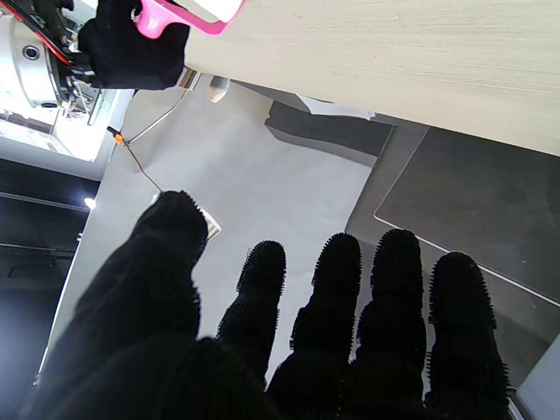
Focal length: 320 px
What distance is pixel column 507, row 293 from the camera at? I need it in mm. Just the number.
386
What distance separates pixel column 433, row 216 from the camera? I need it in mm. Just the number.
469
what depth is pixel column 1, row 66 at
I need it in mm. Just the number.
272
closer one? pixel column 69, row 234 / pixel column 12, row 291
pixel column 12, row 291
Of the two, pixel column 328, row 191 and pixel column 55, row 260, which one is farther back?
pixel column 55, row 260
